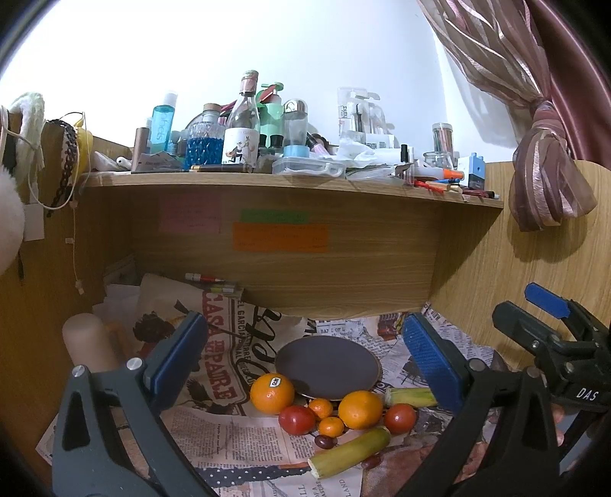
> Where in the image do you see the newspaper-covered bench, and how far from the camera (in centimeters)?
237,440, 22 cm
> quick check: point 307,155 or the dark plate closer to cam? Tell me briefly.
It looks like point 307,155 is nearer.
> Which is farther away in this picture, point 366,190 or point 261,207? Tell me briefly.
Probably point 261,207.
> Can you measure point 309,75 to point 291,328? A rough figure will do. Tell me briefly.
Straight line: 59 cm.
